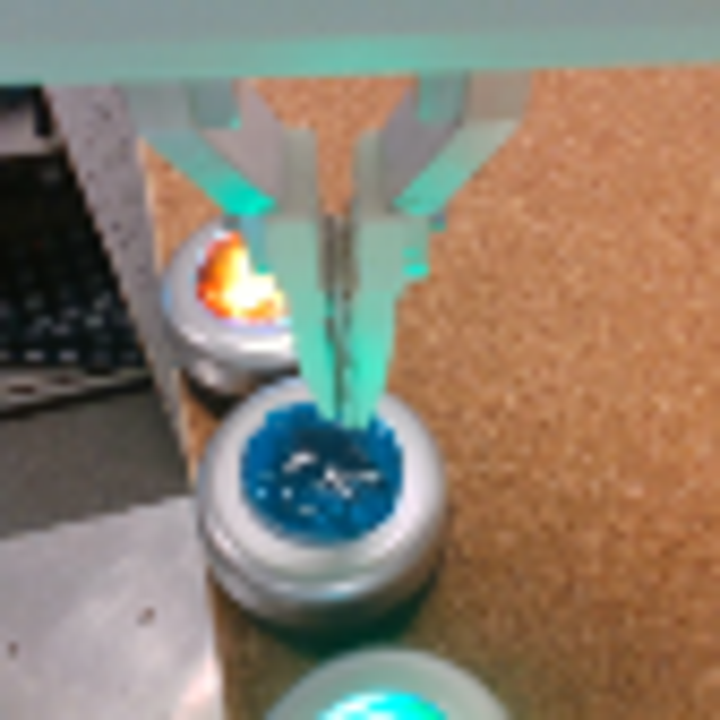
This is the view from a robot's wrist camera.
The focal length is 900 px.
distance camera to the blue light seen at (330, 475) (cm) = 23
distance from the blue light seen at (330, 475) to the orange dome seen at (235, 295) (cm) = 7
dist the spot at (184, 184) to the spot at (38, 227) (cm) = 154
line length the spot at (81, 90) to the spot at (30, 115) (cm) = 65
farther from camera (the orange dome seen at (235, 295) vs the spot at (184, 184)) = spot at (184, 184)
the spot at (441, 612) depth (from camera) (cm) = 25
